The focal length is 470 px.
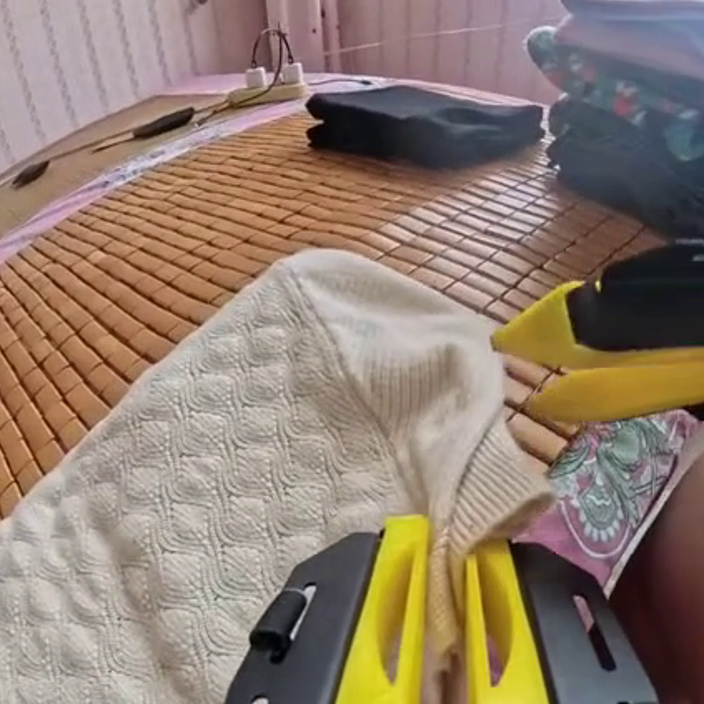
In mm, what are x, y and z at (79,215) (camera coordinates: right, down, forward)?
(-444, -249, 728)

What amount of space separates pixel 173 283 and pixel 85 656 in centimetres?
35.6

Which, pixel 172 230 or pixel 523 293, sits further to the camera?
pixel 172 230

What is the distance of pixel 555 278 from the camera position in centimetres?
39.8

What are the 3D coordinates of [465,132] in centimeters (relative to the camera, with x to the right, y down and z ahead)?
(12.6, -28.5, 57.7)

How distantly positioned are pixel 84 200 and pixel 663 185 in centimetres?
86.7

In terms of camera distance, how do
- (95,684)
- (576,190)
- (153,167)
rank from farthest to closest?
(153,167) > (576,190) > (95,684)

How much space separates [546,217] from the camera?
49.0cm

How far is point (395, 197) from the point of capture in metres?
0.554

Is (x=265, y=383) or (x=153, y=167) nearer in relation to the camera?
(x=265, y=383)

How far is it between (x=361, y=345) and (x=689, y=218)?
1.325 feet

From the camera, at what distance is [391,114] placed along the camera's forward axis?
2.022ft

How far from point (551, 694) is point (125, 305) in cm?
49.4

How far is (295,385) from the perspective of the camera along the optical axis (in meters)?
0.279

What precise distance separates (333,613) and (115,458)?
22.9cm

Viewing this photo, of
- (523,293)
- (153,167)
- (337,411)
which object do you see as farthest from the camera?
(153,167)

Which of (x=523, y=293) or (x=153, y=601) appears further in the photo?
(x=523, y=293)

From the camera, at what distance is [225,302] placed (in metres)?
0.428

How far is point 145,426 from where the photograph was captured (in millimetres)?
269

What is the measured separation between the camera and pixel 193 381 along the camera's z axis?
281mm

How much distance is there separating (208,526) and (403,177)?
19.61 inches

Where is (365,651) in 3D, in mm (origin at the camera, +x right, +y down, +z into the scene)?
(1, 52, 71)

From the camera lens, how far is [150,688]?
0.172 metres
